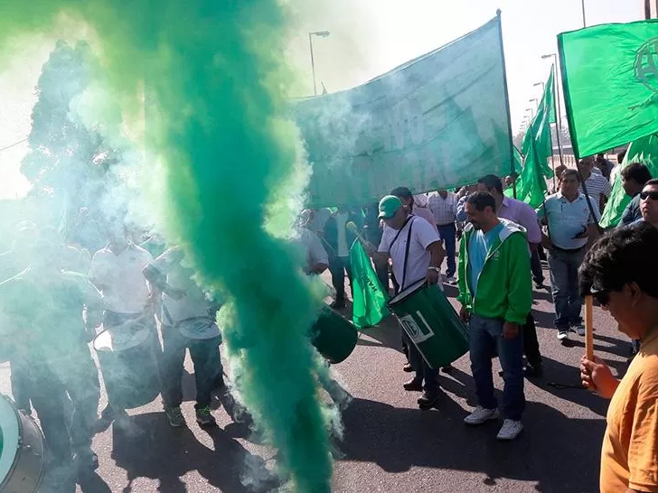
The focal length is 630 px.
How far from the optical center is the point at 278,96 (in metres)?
2.93

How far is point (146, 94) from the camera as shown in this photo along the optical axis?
2816 millimetres

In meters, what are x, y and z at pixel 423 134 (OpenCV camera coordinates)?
(0.79, -0.95, 5.27)

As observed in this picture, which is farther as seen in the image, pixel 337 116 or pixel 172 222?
pixel 337 116

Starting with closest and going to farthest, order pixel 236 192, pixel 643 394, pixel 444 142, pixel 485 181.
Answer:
pixel 643 394 < pixel 236 192 < pixel 444 142 < pixel 485 181

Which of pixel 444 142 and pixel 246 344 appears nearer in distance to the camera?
pixel 246 344

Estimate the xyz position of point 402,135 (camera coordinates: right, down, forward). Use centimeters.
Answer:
(62, -94, 529)

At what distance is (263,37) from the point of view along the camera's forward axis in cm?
285

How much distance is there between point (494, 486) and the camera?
3.97m

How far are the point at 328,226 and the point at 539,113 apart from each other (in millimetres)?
4147

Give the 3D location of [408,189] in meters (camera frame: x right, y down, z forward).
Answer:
(0.70, -0.51, 5.53)

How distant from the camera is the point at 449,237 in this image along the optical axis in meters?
11.0

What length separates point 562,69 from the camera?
606 cm

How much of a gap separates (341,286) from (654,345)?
8.23 metres

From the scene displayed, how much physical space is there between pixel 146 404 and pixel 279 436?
11.1ft

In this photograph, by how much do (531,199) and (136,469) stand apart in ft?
22.1

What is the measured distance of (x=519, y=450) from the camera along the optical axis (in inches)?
174

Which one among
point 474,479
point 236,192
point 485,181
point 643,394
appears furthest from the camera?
point 485,181

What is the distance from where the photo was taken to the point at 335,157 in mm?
5043

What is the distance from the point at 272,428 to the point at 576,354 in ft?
14.4

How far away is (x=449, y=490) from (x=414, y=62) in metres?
3.41

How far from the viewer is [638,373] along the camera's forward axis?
5.63 ft
